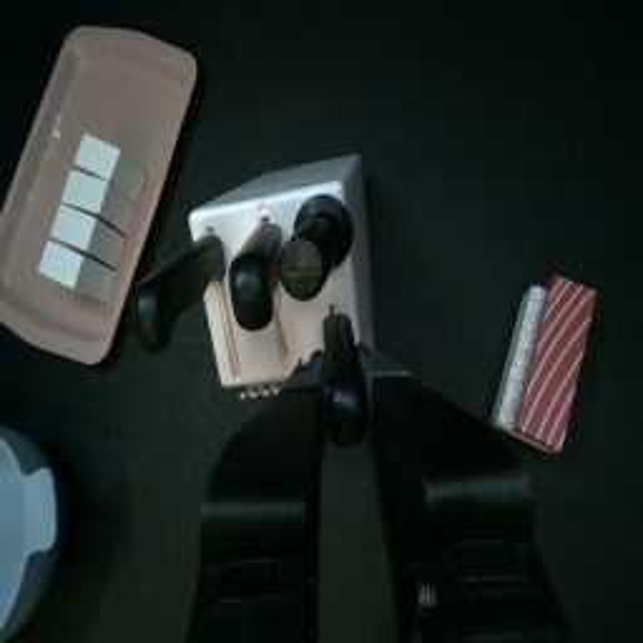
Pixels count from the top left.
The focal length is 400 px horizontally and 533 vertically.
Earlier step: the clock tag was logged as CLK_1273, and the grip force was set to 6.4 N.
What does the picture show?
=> A black gripper reaches toward a pale block holding several black-handled tools, with a pinkish tray of white blocks, a striped block and part of a bluish container on a dark surface.
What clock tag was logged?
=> CLK_1273
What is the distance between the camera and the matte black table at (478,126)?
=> 10.8 inches from the camera.
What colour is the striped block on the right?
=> It is red with pale stripes.
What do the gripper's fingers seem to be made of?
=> Black plastic
